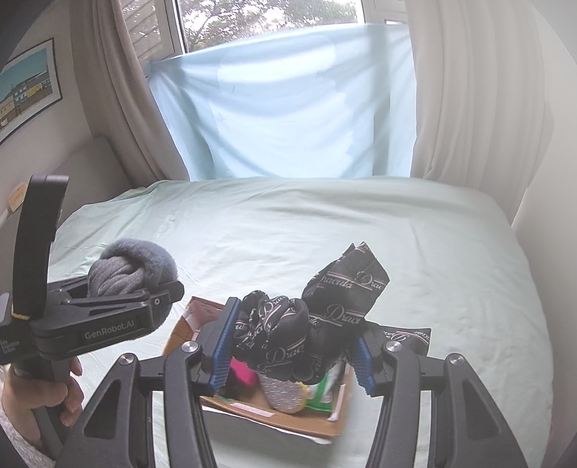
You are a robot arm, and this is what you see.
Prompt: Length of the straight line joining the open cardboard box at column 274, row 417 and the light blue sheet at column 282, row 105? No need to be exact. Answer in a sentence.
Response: The distance of the open cardboard box at column 274, row 417 from the light blue sheet at column 282, row 105 is about 101cm.

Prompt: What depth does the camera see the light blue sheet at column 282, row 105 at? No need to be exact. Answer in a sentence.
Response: The light blue sheet at column 282, row 105 lies at roughly 84cm from the camera.

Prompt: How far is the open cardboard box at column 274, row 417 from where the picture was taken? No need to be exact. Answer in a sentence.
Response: Along the camera's viewing axis, the open cardboard box at column 274, row 417 is 25cm out.

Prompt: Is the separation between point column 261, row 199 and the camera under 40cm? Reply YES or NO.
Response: NO

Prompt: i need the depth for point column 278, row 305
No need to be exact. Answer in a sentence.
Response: The distance between the camera and point column 278, row 305 comes out to 10cm.

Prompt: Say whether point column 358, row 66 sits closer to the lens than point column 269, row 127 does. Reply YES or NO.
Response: YES

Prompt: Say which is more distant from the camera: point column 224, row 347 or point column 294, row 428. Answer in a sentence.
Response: Checking point column 224, row 347 against point column 294, row 428, the farther from the camera turns out to be point column 294, row 428.

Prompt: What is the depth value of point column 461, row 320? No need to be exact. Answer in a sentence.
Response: The depth of point column 461, row 320 is 35cm.

